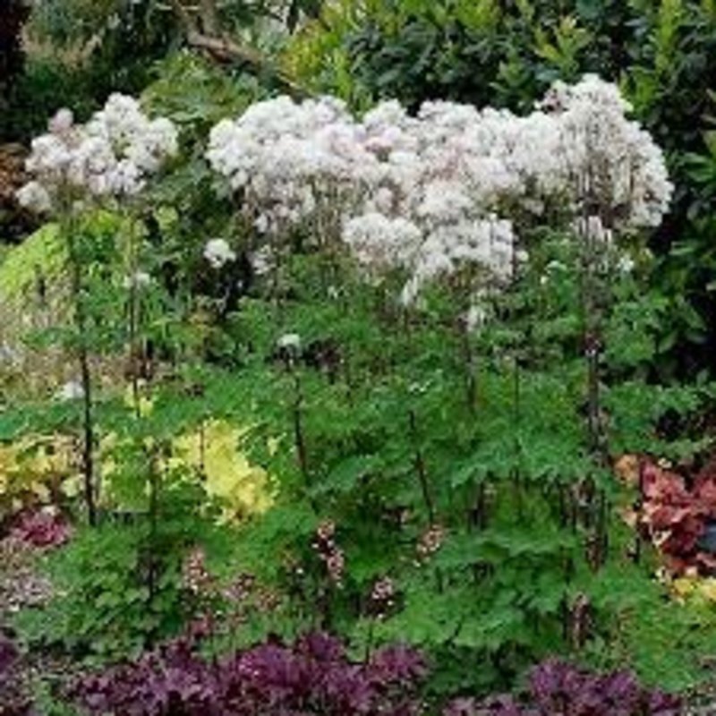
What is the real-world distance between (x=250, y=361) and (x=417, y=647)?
970mm

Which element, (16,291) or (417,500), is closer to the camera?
(417,500)

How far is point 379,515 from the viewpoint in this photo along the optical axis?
575cm

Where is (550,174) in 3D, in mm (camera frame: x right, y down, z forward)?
(477, -453, 5086)

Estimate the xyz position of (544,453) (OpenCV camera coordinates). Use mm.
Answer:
(458, 234, 5047)

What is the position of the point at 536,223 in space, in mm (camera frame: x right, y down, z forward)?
(559, -422, 6441)

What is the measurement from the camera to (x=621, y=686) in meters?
4.61

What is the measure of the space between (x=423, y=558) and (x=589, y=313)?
790 millimetres

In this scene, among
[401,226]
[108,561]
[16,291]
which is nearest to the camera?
[401,226]

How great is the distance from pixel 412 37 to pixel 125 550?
330 cm

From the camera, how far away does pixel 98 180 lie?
5.75 meters

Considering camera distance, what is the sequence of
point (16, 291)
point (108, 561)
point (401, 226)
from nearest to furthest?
point (401, 226), point (108, 561), point (16, 291)

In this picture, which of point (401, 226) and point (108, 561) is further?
point (108, 561)

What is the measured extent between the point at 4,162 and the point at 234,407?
1055 cm

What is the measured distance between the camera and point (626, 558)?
575 cm

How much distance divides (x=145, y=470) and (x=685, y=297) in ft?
9.04

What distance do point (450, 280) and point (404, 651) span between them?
0.91 m

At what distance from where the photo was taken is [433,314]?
18.1 feet

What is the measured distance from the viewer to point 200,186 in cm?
1036

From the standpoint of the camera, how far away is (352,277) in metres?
5.64

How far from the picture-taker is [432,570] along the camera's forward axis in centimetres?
540

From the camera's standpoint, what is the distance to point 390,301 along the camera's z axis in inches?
219
